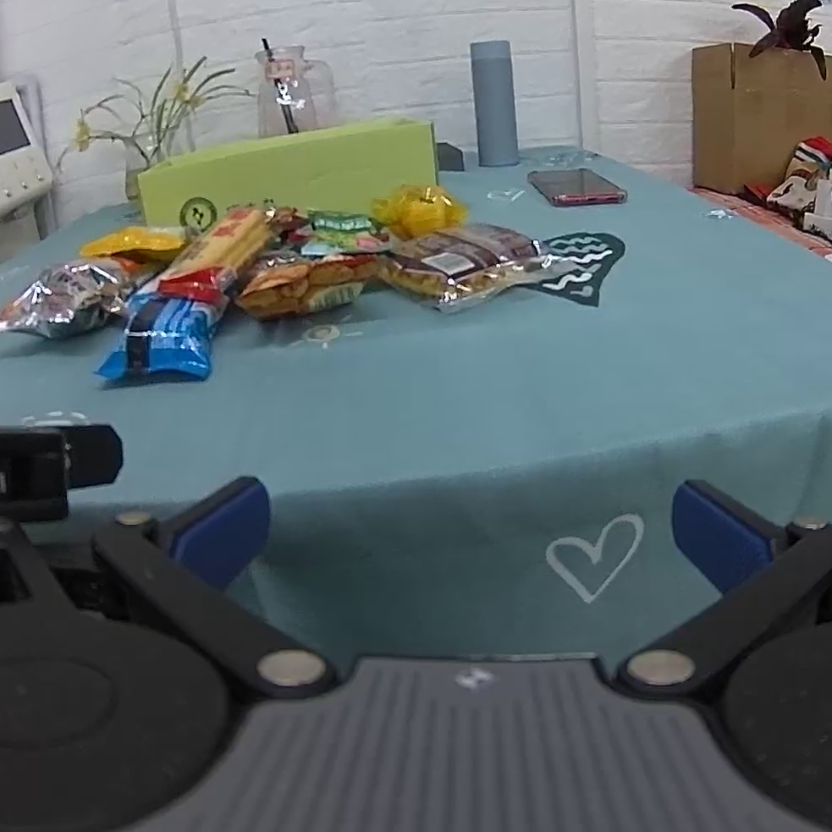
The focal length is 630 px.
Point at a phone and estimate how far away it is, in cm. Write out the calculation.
Pixel: (579, 185)
Edge pixels: (536, 190), (615, 185)
Span in pixels = √((615 − 536)² + (190 − 185)²) = 79 px
True span ≈ 8.4 cm
Distance from the camera = focal length × true span / span in pixels = 630 × 8.4 / 79 = 67.0 cm
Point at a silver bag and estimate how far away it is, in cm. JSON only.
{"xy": [54, 298], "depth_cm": 35.4}
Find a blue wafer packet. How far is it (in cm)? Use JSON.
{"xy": [168, 336], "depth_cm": 32.4}
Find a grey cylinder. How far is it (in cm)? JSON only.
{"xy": [494, 103], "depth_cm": 85.6}
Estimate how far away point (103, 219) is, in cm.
84.2
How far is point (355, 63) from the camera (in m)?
0.954
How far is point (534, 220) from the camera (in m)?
0.567
